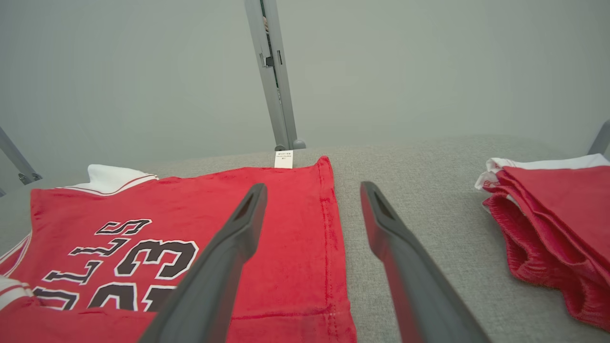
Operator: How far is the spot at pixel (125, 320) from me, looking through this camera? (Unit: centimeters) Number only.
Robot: 17.8
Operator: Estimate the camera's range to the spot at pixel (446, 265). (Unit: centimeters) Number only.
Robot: 19.1
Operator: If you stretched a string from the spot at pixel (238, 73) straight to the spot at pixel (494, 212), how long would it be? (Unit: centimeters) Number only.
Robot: 63.7
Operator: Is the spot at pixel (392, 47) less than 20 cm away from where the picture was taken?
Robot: no
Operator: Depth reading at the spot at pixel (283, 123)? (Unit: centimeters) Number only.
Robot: 71.9
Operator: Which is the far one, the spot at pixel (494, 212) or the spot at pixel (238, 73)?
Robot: spot at pixel (238, 73)
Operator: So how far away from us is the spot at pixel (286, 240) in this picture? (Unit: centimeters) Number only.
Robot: 23.1
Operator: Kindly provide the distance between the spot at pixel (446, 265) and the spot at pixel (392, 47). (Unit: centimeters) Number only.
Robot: 56.4
